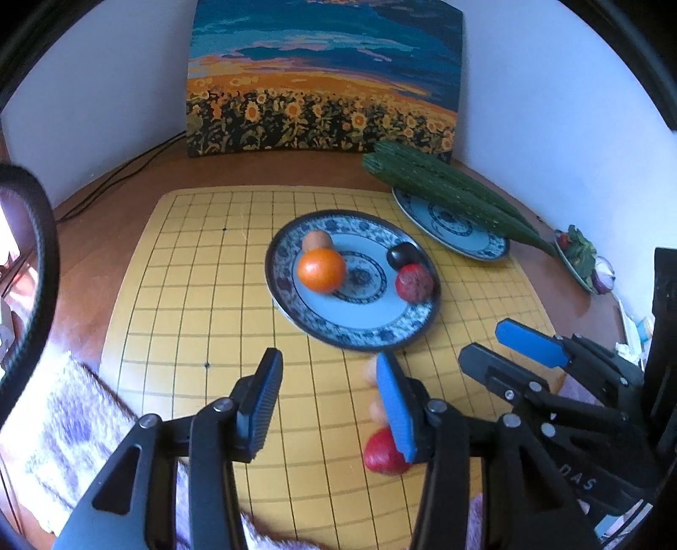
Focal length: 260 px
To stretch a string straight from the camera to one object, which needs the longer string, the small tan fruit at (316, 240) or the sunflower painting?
the sunflower painting
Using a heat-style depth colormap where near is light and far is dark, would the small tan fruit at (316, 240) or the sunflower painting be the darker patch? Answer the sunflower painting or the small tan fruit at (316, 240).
the sunflower painting
